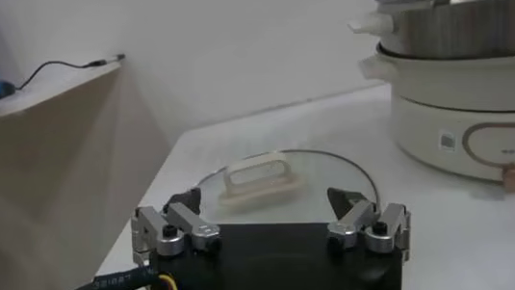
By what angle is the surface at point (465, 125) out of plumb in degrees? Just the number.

4

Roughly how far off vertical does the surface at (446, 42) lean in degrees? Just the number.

1

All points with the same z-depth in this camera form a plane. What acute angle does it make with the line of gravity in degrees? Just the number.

23

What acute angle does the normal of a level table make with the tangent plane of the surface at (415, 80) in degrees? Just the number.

9

